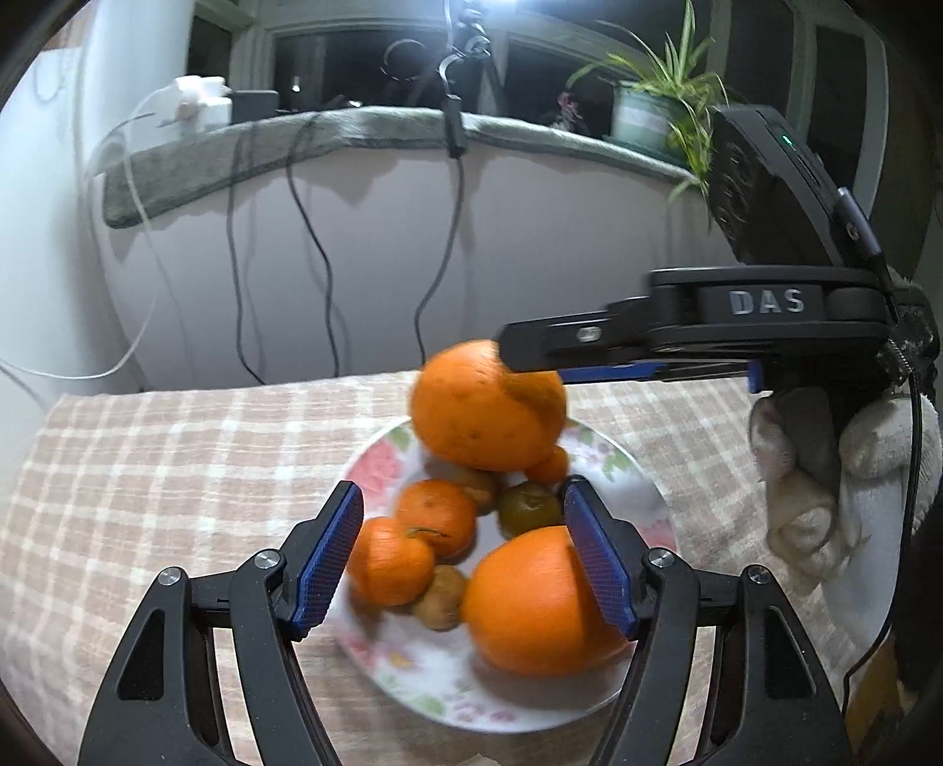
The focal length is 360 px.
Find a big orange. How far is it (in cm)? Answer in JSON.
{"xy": [486, 416], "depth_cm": 14.3}
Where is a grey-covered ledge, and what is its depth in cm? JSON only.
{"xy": [198, 163], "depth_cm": 23.6}
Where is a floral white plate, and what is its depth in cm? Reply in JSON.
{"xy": [437, 674], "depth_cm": 11.1}
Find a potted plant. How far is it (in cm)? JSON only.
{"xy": [649, 128], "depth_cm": 36.0}
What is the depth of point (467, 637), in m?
0.137
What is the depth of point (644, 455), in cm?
23.9
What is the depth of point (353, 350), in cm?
45.3
